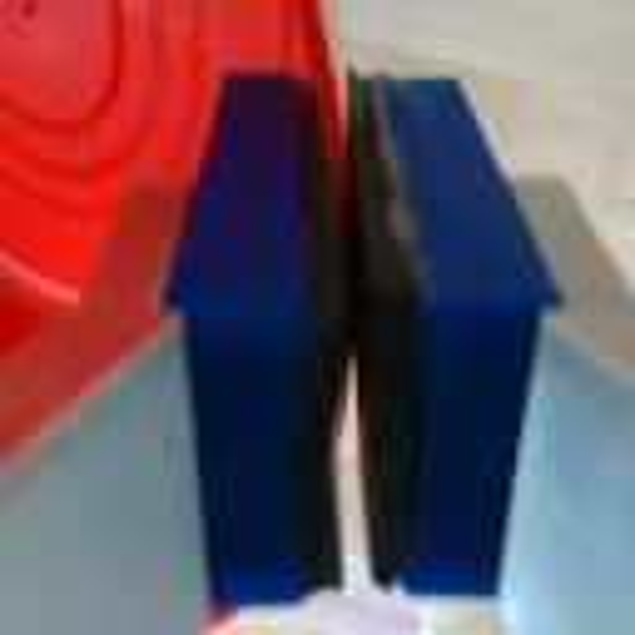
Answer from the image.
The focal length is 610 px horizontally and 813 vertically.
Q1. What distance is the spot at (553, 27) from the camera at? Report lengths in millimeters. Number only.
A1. 339

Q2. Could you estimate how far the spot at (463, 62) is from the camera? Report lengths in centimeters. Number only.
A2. 34.5

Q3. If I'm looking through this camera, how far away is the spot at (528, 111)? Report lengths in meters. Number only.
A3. 0.354

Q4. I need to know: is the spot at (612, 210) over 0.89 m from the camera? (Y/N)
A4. N.

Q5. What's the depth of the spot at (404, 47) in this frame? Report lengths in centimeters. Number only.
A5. 34.3

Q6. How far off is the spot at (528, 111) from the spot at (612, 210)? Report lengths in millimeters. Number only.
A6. 75

